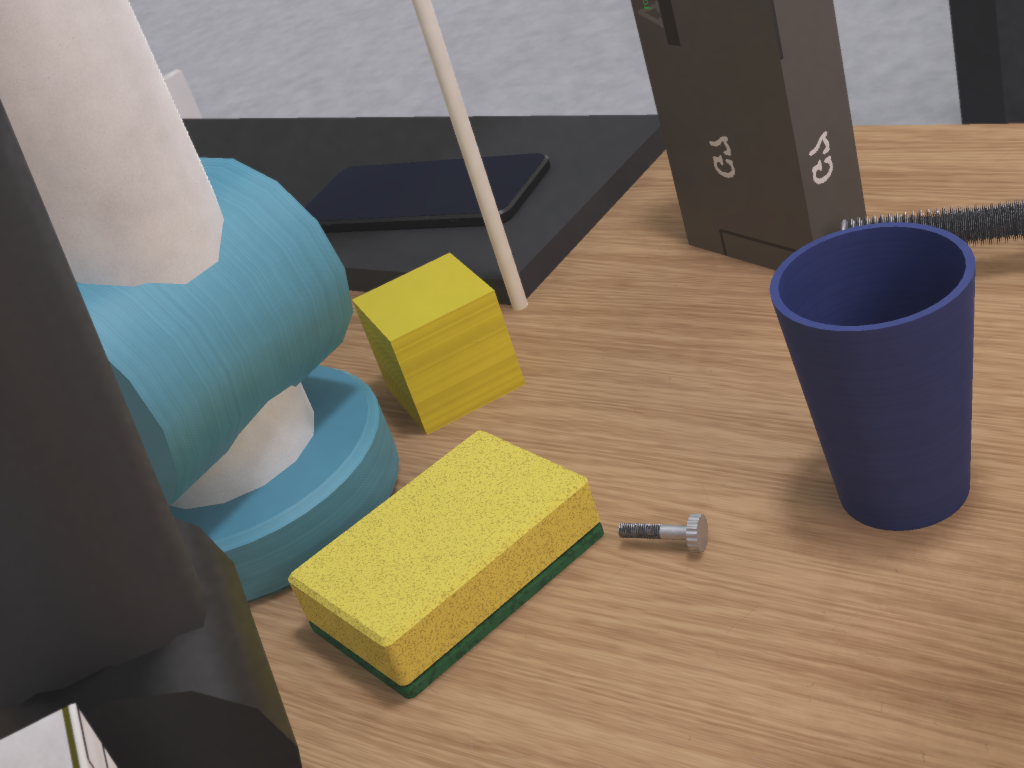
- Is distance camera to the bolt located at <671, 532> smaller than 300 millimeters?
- no
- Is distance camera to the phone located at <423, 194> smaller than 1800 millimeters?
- yes
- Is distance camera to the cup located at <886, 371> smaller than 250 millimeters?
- no
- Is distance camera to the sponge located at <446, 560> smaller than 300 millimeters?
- no
